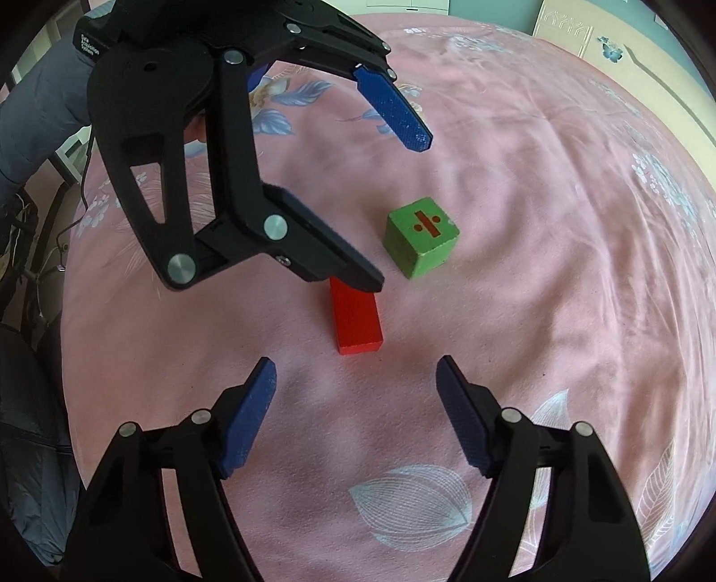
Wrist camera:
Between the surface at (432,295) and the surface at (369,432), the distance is 0.078 metres.
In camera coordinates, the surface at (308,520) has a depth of 0.094 metres.
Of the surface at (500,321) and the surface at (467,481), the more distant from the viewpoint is the surface at (500,321).
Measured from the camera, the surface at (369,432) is 0.115 metres away.
